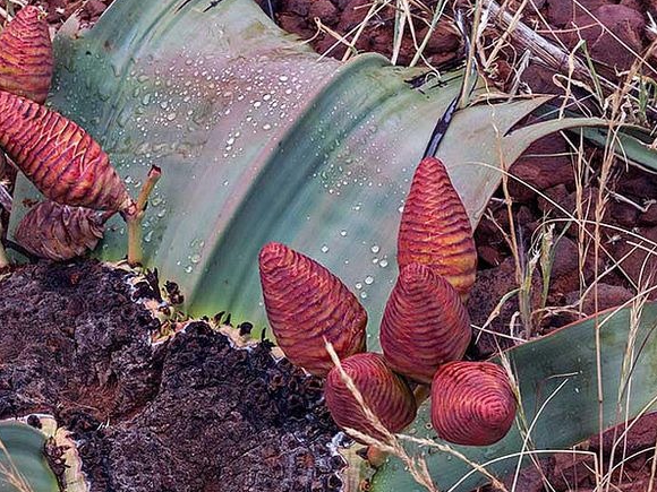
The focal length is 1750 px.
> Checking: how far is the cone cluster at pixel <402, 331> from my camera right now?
Maybe 0.54 meters.
